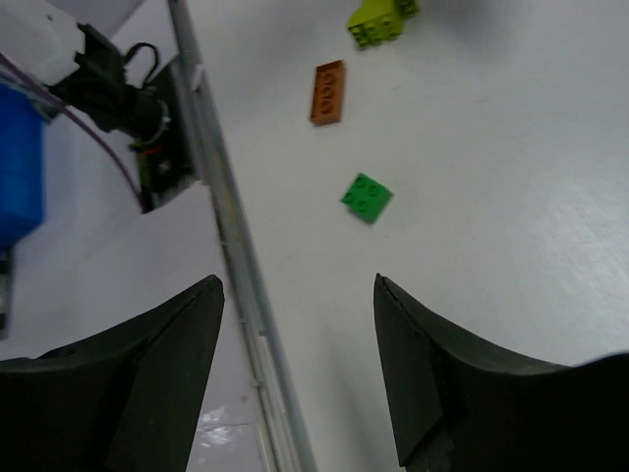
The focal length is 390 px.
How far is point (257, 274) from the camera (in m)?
0.404
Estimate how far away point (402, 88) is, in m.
0.361
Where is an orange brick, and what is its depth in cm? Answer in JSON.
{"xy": [328, 92], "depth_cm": 39.7}
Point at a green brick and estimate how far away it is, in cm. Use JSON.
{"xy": [368, 197], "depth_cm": 33.3}
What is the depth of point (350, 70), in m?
0.399
